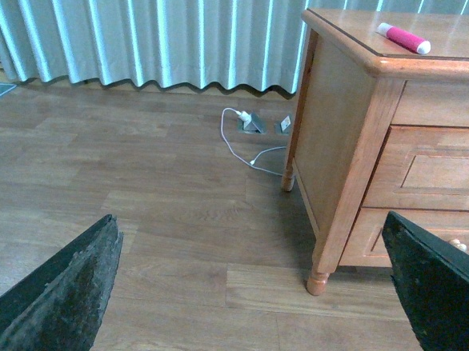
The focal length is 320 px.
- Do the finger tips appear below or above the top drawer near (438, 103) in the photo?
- below
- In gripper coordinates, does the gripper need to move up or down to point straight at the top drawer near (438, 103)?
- down
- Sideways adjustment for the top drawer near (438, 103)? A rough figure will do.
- 28 centimetres right
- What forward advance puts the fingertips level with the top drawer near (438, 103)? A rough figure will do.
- 32 centimetres
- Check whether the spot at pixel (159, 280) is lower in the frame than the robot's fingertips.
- yes
